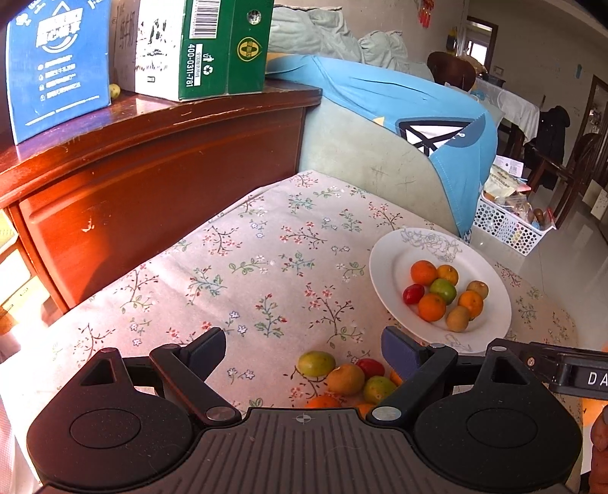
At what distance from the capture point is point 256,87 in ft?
0.960

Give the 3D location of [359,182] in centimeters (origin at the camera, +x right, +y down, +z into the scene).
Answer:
(9.4, -14.0, 47.2)

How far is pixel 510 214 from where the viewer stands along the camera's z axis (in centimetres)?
99.4

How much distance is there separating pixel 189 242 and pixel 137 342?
147mm

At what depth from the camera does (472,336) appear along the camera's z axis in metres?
0.266

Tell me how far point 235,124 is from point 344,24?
83.3cm

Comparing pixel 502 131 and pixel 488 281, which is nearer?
pixel 488 281

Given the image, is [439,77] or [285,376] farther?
[439,77]

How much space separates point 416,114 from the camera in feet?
1.166

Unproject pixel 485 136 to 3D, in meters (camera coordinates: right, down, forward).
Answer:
(0.259, -0.180, 0.316)

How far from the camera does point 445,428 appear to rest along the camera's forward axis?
0.165ft

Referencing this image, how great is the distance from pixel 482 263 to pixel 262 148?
0.368 metres

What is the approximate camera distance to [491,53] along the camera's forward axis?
2.705 metres

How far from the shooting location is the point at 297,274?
0.323 meters

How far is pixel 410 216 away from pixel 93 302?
453mm

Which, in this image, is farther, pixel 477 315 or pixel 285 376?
pixel 477 315

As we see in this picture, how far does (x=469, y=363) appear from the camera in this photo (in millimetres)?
84

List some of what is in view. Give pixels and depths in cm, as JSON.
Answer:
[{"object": "loose fruits", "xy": [344, 378], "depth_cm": 21.3}, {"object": "floral cloth", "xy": [243, 266], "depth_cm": 32.2}]
